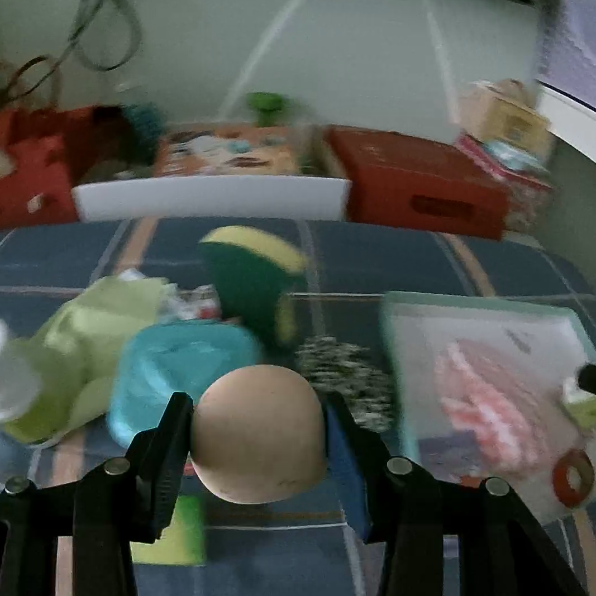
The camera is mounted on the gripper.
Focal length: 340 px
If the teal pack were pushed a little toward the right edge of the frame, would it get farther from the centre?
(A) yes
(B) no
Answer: B
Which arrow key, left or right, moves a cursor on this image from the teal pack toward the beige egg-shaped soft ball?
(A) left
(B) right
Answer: B
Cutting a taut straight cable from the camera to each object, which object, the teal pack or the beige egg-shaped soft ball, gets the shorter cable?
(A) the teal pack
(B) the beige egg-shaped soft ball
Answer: B
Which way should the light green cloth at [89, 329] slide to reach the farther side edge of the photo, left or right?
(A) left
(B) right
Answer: B
